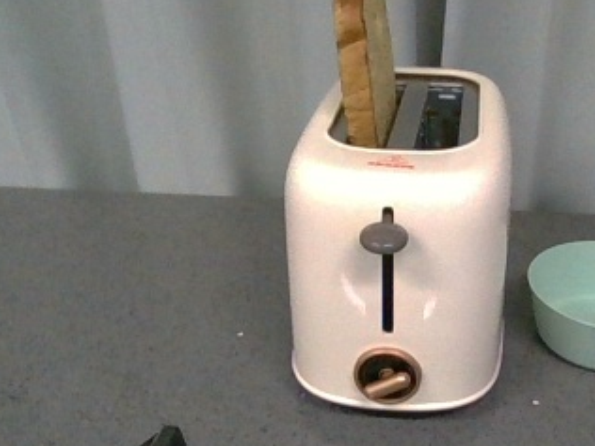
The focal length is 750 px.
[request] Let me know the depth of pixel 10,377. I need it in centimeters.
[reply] 53.0 cm.
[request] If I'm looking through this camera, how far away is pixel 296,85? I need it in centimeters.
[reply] 70.5 cm.
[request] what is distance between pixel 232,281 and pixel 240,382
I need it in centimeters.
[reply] 13.7 cm.
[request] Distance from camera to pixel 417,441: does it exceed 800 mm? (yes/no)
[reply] No.
